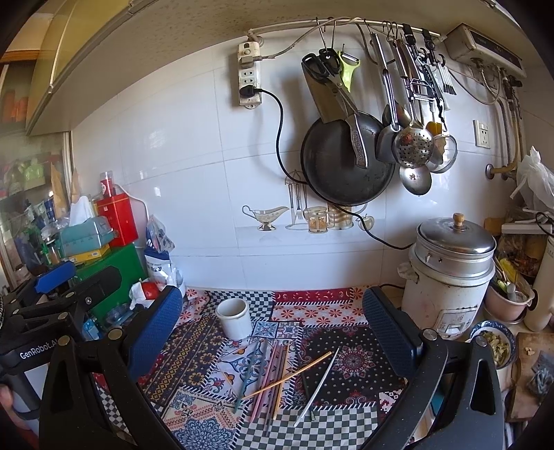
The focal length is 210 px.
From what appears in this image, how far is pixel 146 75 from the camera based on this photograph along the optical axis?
20.24 inches

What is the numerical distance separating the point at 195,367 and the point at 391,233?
64.3 centimetres

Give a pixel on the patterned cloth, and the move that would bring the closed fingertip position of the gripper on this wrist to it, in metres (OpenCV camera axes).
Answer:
(194, 357), offset (-0.206, 0.307, 0.341)

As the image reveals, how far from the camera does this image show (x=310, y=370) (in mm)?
406

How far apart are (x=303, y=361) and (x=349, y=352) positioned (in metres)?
0.117

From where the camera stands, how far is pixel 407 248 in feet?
1.791

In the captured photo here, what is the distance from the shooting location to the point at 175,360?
1.490 ft

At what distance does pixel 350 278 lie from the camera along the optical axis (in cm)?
61.2

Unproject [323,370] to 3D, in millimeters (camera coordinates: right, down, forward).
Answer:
(121, 325, 400)

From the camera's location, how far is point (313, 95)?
0.415 m

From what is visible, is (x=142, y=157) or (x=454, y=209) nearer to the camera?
(x=454, y=209)

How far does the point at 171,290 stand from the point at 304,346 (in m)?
0.487

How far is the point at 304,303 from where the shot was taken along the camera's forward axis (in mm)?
649

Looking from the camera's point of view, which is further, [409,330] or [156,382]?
[156,382]

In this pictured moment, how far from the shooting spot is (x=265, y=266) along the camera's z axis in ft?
2.153

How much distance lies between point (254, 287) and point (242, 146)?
444mm

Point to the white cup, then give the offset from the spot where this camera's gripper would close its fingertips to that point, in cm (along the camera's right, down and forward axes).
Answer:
(234,318), offset (-9.2, 19.2, 37.2)

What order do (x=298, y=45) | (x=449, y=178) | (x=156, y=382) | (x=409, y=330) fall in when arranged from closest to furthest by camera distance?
1. (x=409, y=330)
2. (x=156, y=382)
3. (x=298, y=45)
4. (x=449, y=178)

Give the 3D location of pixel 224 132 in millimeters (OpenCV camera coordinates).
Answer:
(-130, -267, 544)

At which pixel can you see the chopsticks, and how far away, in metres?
(280,381), 0.383 metres
